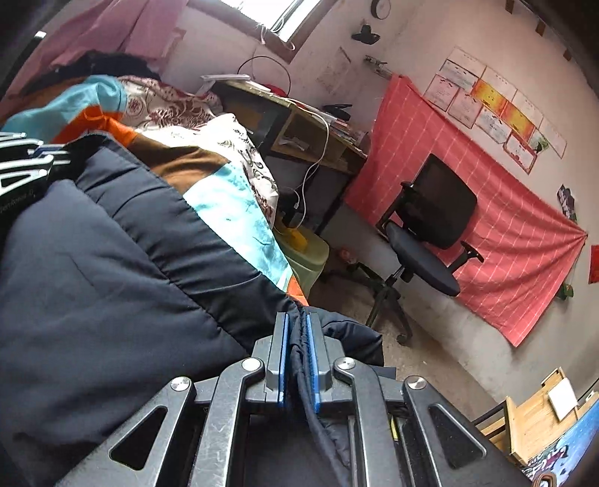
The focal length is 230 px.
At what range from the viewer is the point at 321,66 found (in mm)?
922

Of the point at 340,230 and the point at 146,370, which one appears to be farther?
the point at 340,230

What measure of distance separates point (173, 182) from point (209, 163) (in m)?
0.062

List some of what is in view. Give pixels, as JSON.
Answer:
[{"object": "navy coat", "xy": [94, 262]}]

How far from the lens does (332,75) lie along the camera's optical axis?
103.2cm

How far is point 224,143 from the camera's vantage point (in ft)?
1.245

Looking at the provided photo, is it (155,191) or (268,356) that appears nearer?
(268,356)

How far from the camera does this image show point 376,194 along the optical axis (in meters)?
1.432

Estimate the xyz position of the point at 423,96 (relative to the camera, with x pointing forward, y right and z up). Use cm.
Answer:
(108.9, 87.4, 111.7)

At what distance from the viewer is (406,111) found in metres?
1.161

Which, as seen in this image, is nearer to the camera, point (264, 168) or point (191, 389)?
point (191, 389)

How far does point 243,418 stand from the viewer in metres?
0.055

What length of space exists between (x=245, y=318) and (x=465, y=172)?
160.8 cm

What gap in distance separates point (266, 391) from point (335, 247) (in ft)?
5.618

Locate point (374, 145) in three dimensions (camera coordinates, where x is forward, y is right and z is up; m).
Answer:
(1.338, 0.525, 0.768)

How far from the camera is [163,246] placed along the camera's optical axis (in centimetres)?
10.7

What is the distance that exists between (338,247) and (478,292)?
1.140 meters

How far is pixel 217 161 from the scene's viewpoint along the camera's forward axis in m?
0.304
